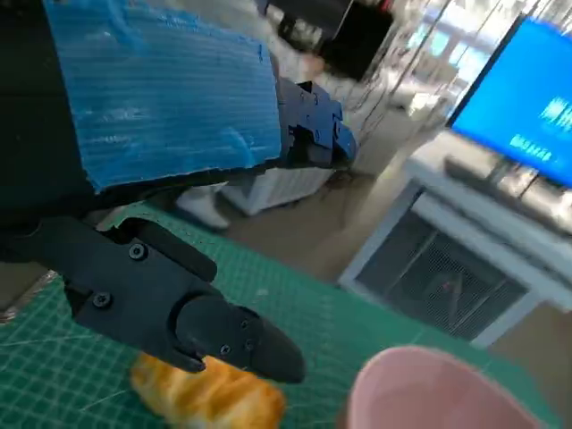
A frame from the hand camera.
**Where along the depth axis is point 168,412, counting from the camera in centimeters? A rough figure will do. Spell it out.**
Twenty-three centimetres.

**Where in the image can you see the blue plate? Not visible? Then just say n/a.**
n/a

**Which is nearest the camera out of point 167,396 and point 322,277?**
Point 167,396.

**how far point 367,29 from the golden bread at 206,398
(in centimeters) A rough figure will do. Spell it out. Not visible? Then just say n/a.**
One hundred sixty-eight centimetres.

